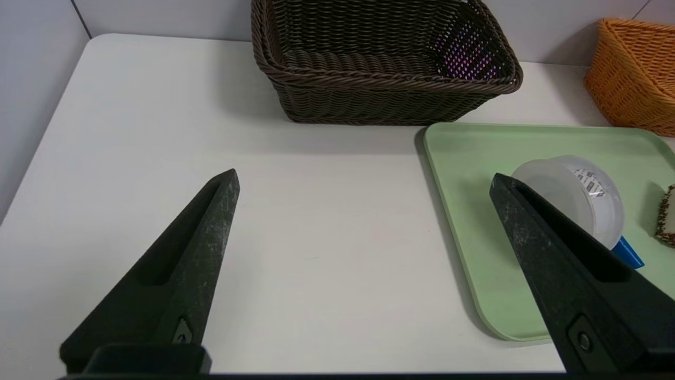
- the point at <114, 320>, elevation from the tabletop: 23.4 cm
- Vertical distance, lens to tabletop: 30.8 cm
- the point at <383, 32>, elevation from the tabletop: 4.5 cm
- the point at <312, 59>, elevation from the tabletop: 1.6 cm
